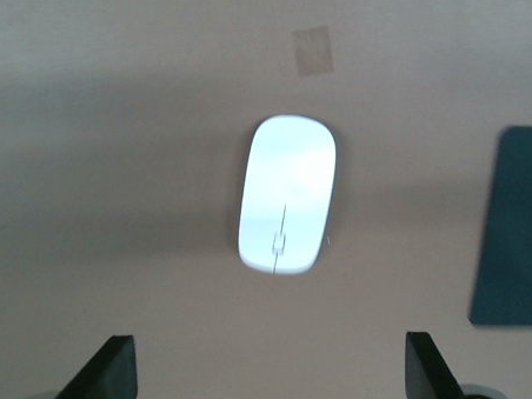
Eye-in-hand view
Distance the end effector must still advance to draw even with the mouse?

155 mm

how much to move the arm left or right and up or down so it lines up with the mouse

1 mm to the right, 32 mm up

